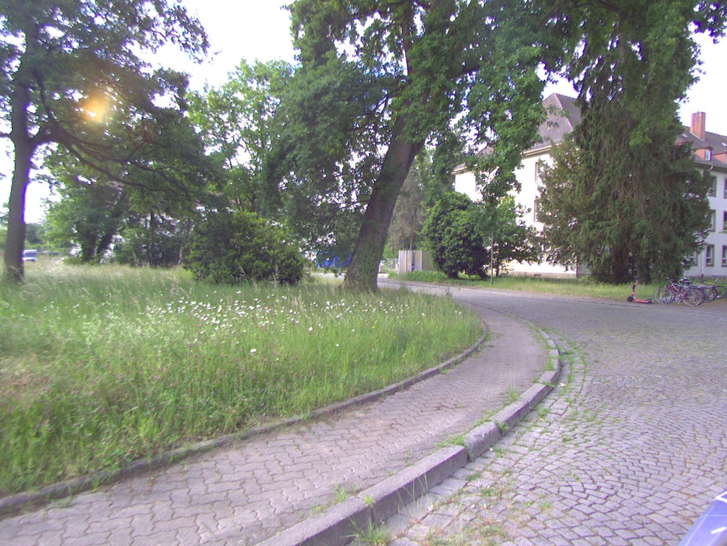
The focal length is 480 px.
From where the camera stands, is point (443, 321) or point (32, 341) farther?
point (443, 321)

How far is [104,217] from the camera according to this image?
40.2m

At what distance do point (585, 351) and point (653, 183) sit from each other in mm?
21588

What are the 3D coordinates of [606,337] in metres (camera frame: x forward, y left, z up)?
(10.76, -5.39, -1.37)

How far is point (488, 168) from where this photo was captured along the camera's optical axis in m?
10.8

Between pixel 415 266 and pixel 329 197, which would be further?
pixel 415 266

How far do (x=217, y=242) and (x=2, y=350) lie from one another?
2063 cm

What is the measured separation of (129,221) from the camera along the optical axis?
3914 centimetres

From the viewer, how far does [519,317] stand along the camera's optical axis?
1381 centimetres

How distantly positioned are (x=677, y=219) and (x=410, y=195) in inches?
785

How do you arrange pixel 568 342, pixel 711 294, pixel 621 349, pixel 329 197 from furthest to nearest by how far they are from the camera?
pixel 711 294, pixel 329 197, pixel 568 342, pixel 621 349

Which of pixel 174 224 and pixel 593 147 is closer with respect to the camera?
pixel 593 147

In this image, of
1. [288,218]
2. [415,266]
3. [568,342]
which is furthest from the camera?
[415,266]

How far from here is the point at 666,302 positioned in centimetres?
2167

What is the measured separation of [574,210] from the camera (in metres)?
29.7

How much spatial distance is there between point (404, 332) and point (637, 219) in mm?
24661

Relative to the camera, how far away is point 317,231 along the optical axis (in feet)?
64.4

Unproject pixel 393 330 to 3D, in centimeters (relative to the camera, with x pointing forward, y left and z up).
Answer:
(720, -44, -83)

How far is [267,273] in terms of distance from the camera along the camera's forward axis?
862 inches

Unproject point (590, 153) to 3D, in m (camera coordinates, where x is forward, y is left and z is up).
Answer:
(28.73, -13.51, 6.85)

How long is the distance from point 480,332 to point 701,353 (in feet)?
12.6

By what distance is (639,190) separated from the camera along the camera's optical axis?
2771 cm

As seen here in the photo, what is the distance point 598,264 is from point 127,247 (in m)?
32.9
